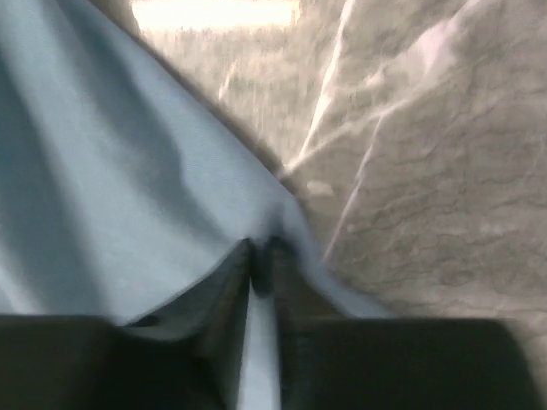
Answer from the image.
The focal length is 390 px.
Q1. Give an estimate of the distance between point x=206, y=203 and point x=507, y=14. Answer in millimeters.
A1. 113

Q2. Estimate depth: point x=206, y=203. Answer in millimeters.
A2. 152

Q3. I wonder if point x=368, y=299 is further away from the camera than point x=484, y=49.
A3. Yes

Q4. Taking point x=75, y=366 as the reference, how far behind it is point x=507, y=14 in depth? Answer in millimeters.
A4. 72

Q5. point x=28, y=249 or point x=172, y=1 nearer to camera
A5. point x=172, y=1

Q6. Quick check: how far is point x=172, y=1 from point x=28, y=249? Answer in millimeters.
A6. 129

Q7. In three-dimensional space, how far apart are point x=368, y=299 and point x=484, y=49? Answer in millimeters.
A7. 94

